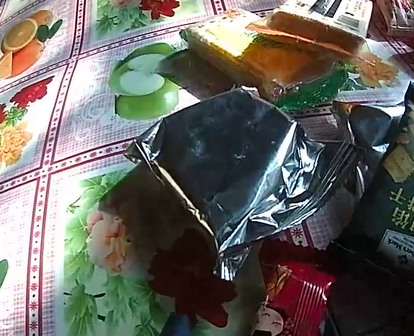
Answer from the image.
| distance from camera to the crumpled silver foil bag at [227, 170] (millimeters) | 132 |
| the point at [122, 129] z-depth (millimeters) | 191 |
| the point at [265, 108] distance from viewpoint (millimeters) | 150 |
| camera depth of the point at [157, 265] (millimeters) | 137 |
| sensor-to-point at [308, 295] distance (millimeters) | 106 |
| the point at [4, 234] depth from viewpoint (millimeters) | 162 |
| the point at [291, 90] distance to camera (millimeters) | 169 |
